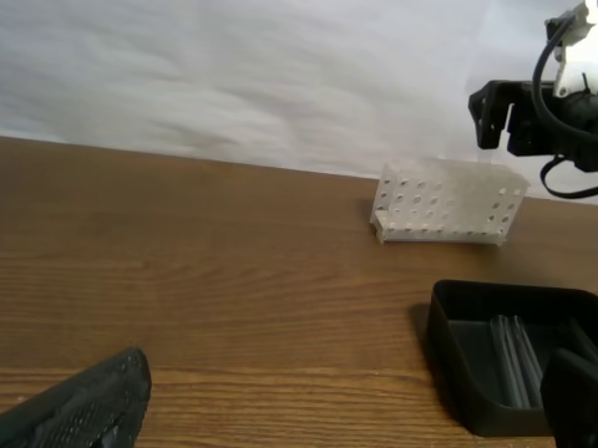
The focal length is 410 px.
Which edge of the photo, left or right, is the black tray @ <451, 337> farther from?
Left
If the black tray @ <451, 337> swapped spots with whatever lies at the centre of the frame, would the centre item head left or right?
Right
